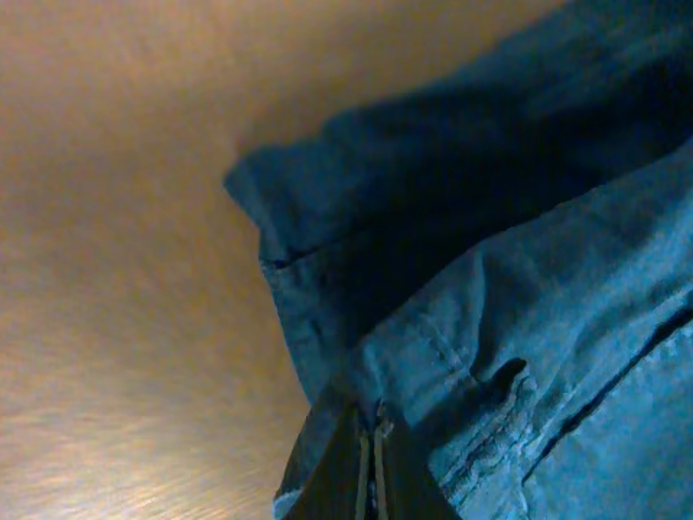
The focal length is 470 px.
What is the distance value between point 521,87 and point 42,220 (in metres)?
0.208

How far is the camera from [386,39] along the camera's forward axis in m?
0.200

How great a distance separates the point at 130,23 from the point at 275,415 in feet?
0.535

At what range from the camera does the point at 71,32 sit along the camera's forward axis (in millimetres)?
174

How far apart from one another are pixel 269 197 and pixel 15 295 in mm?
98

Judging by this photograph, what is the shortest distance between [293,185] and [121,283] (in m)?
0.076

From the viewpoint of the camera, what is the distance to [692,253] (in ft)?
0.633

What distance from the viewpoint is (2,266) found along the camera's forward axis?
17.5 cm

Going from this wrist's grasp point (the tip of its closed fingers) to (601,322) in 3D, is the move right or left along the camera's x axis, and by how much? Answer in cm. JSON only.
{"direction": "right", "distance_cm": 9.8}

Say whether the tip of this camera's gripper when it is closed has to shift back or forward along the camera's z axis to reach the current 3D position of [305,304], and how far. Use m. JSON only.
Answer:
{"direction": "forward", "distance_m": 0.104}

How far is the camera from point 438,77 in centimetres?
20.6

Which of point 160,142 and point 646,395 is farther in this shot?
point 646,395

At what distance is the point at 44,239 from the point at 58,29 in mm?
75

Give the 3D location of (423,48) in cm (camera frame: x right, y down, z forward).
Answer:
(3.4, -9.3, 20.4)

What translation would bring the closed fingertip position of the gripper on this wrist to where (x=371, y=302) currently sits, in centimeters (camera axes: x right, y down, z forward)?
(0.6, -1.5, 10.8)

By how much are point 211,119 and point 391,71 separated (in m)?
0.078

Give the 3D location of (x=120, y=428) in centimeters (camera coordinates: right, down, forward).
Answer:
(-8.8, 6.6, 18.8)

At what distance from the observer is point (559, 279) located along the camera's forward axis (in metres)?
0.167

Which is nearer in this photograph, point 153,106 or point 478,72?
point 153,106

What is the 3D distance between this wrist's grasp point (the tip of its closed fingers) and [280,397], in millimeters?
115

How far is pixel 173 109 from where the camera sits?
0.183 m

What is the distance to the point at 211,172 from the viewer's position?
0.618 ft

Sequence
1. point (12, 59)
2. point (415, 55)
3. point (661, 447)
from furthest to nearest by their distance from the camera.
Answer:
point (661, 447) > point (415, 55) > point (12, 59)

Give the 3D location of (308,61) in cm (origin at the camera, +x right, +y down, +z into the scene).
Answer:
(-1.5, -8.1, 19.3)

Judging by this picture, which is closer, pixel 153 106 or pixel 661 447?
pixel 153 106

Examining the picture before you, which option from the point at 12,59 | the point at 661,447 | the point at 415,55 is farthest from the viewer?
the point at 661,447

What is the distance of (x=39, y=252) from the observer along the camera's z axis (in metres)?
0.177
